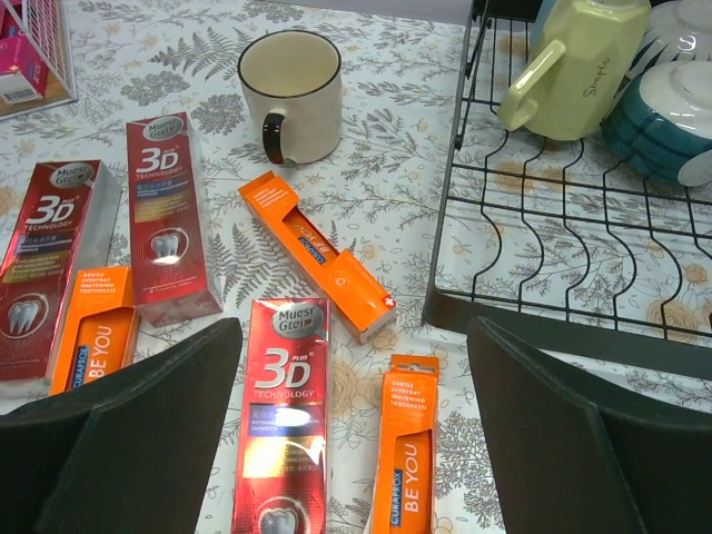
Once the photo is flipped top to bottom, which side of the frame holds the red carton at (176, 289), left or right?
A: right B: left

B: left

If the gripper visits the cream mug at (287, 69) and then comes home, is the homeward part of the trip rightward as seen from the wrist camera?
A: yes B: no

A: yes

